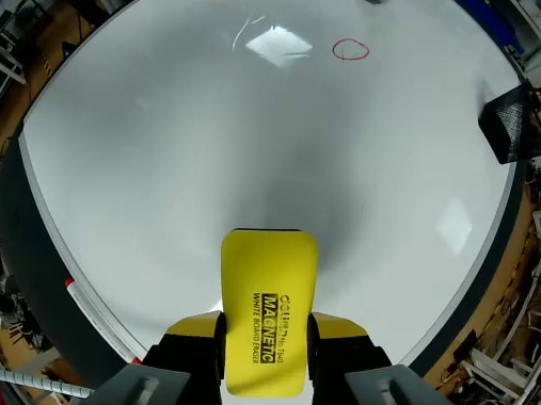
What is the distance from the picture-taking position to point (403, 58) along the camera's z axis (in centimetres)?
18.5

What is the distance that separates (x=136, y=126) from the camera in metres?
0.169

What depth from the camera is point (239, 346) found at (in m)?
0.108

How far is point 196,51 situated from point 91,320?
0.938 ft

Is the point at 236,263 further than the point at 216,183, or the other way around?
the point at 216,183

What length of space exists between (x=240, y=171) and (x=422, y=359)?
10.65 inches

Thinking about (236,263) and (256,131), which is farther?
(256,131)

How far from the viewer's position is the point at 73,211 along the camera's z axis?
0.160 m

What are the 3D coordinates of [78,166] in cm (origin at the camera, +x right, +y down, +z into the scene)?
(-19.3, -4.1, 16.4)

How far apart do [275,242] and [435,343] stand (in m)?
0.229

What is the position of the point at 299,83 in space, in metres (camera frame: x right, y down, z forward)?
(0.025, -0.104, 0.176)

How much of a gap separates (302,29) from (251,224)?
8.11 inches

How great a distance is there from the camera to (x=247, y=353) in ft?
0.354

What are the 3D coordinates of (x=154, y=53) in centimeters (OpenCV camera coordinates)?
(-12.2, -16.2, 17.8)

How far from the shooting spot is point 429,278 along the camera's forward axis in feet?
0.537

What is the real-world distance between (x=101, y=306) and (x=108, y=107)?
0.198m

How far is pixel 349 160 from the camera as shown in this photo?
17.0cm

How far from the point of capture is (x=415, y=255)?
165 millimetres

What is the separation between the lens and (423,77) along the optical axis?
18.4cm

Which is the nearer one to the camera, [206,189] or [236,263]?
[236,263]

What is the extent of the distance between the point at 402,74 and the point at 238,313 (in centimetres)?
26.6
